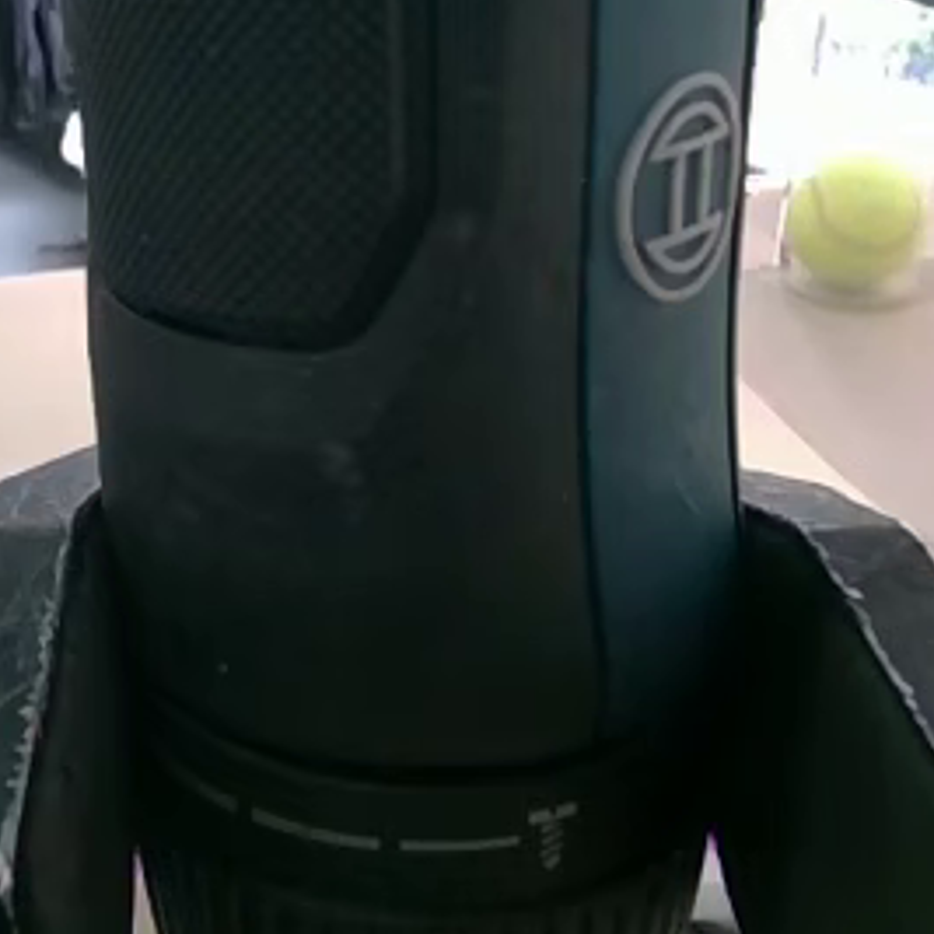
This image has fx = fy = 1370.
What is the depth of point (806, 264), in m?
0.664
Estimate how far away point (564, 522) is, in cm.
6.8
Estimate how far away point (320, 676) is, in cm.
7.1
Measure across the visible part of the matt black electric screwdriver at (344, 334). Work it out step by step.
True size ~ 3.3 cm
Endpoints: (92, 334), (729, 334)
Size in pixels = 729 - 92 = 637 px
